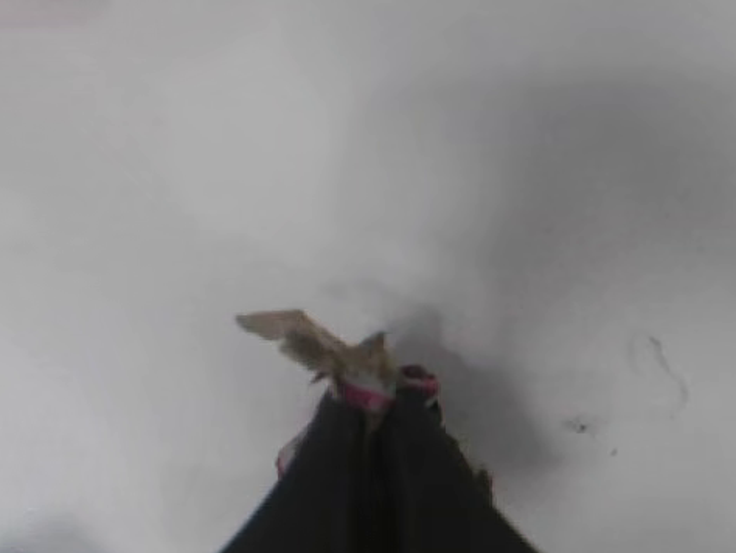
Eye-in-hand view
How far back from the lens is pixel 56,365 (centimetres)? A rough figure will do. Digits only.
14
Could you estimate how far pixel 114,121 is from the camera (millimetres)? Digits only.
122
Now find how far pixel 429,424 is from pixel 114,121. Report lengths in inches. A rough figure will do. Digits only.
3
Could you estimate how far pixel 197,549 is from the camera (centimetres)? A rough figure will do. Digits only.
16
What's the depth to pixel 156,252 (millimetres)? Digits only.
130
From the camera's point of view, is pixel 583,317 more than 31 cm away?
No.
